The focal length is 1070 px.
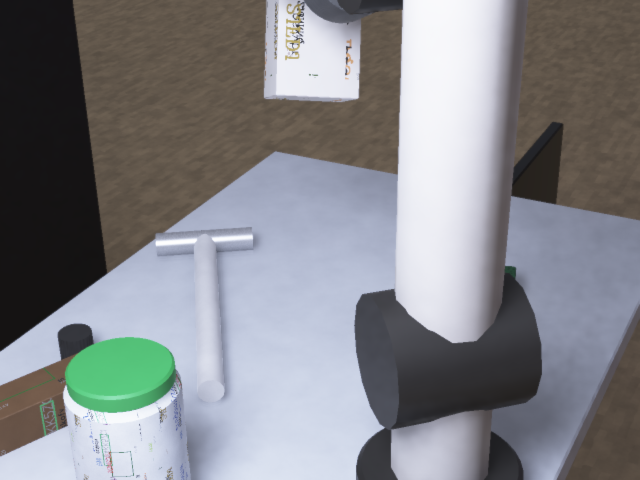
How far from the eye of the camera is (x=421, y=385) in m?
0.740

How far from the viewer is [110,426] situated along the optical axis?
2.521 ft

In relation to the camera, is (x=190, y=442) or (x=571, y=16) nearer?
(x=190, y=442)

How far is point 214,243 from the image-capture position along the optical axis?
3.986 feet

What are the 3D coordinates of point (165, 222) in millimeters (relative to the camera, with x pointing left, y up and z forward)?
(448, 51, 3098)

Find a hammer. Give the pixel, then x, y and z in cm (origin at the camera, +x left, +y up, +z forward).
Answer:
(206, 296), at (11.7, -5.8, 109.8)

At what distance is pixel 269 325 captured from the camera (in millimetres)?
1094

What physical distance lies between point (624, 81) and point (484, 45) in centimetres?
365.0

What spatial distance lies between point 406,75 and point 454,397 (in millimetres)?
232

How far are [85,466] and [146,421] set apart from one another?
0.217 feet

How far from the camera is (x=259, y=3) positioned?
516.8 centimetres

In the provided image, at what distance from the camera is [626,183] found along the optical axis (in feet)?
10.760

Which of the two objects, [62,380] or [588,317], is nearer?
[62,380]

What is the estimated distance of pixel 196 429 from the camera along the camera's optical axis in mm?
945

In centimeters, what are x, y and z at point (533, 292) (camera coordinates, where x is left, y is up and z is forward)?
(-22.9, -5.6, 114.4)

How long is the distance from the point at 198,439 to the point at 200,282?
0.235m

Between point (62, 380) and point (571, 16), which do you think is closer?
point (62, 380)

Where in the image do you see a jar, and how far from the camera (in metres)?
(126, 412), 0.770 metres

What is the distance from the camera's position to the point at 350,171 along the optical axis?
1431 mm
